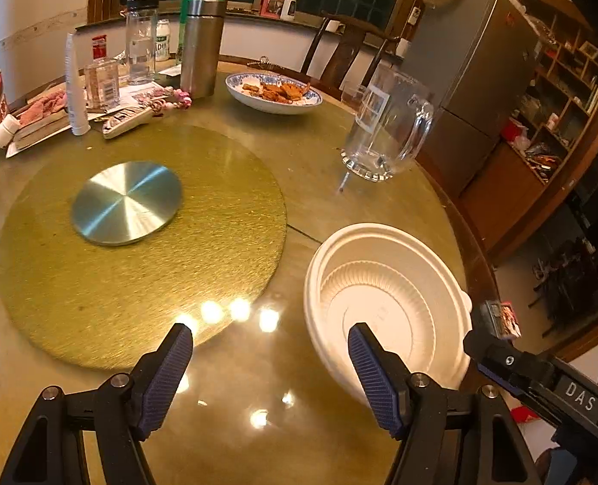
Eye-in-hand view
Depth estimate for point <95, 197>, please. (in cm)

20.8cm

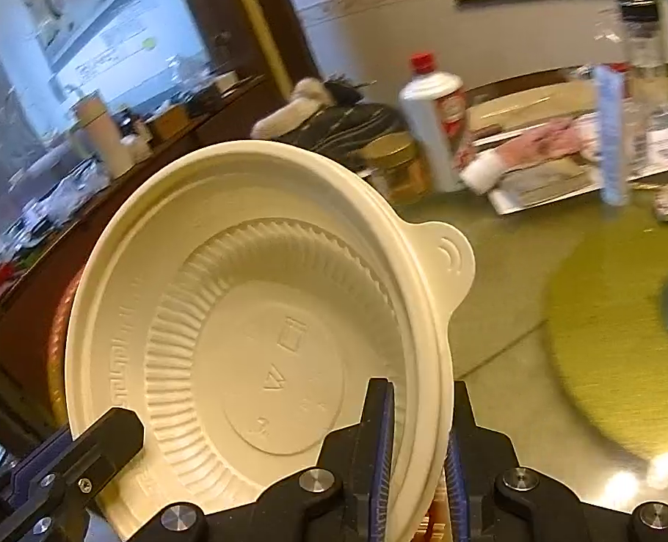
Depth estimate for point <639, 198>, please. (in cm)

43.0cm

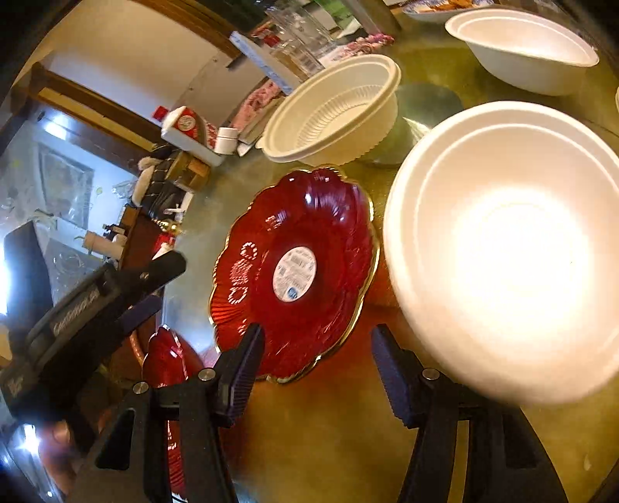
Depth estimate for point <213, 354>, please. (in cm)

27.0cm

